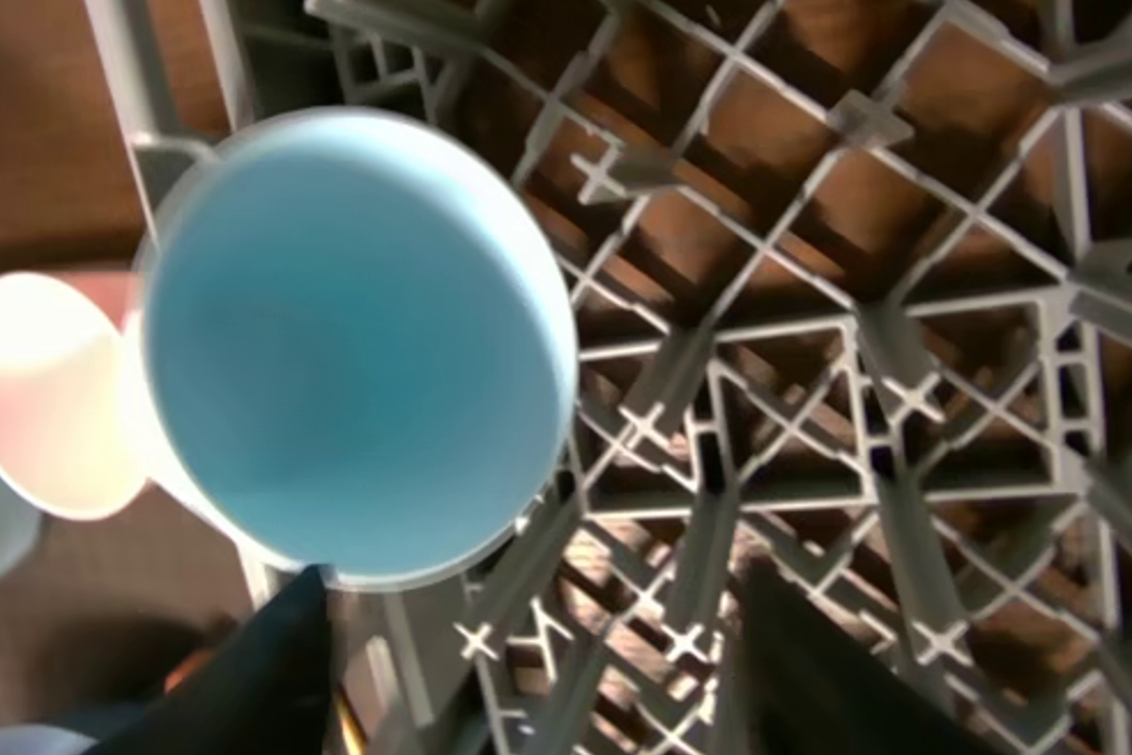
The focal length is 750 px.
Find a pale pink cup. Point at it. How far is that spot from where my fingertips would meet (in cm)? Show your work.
Where the fingertips would meet: at (541, 625), depth ≈ 9.5 cm
Pale pink cup: at (40, 351), depth ≈ 24.4 cm
Forward = object depth − fingertip depth = 24.4 − 9.5 = 14.9 cm
Right of the fingertips ≈ -16.5 cm
Down from the fingertips ≈ -3.5 cm
Straight-line distance = √(forward² + right² + down²) = √(14.9² + (-16.5)² + (-3.5)²) = 22.5 cm
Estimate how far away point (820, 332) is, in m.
0.228
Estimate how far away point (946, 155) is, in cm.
20.6
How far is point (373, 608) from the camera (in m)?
0.230
